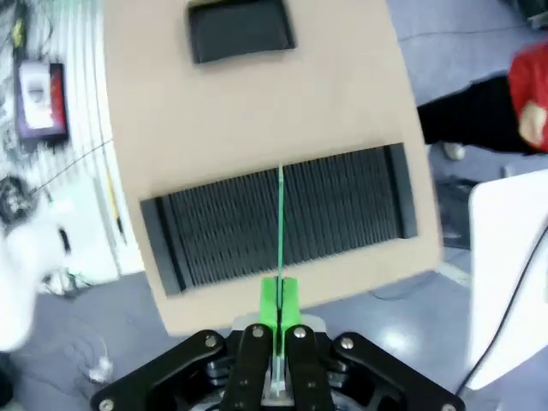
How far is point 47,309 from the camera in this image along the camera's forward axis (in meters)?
1.420

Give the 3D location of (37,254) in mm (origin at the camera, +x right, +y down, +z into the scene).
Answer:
(-420, 72, 426)

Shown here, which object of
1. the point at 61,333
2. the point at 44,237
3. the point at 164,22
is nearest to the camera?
the point at 44,237

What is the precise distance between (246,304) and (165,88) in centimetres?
43.9

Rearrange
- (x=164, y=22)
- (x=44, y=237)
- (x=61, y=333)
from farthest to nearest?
(x=61, y=333)
(x=164, y=22)
(x=44, y=237)

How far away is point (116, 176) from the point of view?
2.140 ft

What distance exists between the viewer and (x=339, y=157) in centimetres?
53.5

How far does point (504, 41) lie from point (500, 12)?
272 mm

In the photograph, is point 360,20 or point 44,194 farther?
point 44,194

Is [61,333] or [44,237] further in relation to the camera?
[61,333]

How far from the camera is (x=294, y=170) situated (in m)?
0.533

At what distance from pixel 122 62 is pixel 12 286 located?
0.452 metres

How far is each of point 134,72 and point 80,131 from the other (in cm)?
25.5

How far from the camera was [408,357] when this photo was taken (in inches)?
64.72

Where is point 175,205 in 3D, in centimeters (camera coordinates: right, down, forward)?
(-17.3, -1.4, 52.1)

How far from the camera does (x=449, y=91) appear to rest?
1.459 metres

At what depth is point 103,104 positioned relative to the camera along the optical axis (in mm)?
628

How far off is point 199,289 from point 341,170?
1.130 ft

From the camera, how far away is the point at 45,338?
143.6 cm

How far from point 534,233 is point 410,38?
1.295 meters

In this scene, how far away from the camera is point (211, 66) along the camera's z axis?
518 mm

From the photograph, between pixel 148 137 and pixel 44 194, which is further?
pixel 44 194

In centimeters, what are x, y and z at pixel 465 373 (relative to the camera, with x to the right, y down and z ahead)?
(141.0, 117.3, 171.4)
